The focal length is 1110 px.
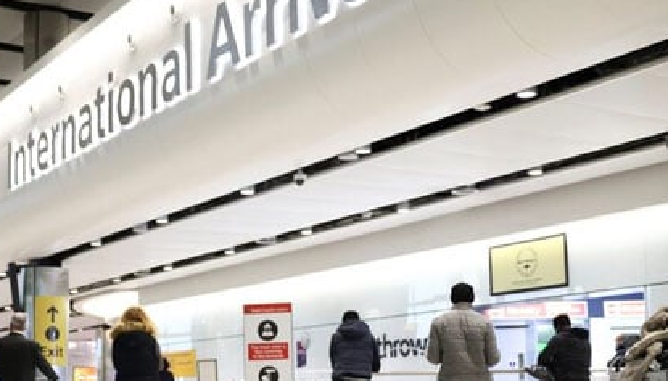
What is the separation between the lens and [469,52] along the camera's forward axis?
23.9 feet

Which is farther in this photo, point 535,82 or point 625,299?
point 625,299

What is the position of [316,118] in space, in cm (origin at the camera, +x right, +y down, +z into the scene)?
(-14, -57, 875)

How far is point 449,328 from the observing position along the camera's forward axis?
8.59m

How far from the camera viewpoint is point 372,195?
1502 centimetres

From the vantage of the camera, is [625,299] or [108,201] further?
[625,299]

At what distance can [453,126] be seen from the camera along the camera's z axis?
11032mm

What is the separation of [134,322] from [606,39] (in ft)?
15.8

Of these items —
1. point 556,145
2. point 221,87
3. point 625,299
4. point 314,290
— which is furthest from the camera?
point 314,290

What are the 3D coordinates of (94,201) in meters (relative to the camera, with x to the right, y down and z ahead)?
(-2.72, 0.13, 12.54)

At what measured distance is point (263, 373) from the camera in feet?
35.6

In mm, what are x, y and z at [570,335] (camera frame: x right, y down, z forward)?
(2273, 1395, 10776)

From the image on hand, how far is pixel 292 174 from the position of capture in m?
13.5

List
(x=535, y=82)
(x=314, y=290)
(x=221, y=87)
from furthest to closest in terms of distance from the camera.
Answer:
(x=314, y=290)
(x=221, y=87)
(x=535, y=82)

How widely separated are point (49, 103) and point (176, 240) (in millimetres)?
5546

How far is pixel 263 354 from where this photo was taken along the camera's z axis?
1089cm

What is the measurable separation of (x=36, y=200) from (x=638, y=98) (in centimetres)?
757

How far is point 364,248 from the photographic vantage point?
20.2 m

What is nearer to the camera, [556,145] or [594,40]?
[594,40]

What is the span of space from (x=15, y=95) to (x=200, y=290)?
12.1 m

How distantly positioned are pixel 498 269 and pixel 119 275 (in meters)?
10.1

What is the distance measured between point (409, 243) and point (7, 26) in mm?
7715

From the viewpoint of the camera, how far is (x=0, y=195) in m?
15.1
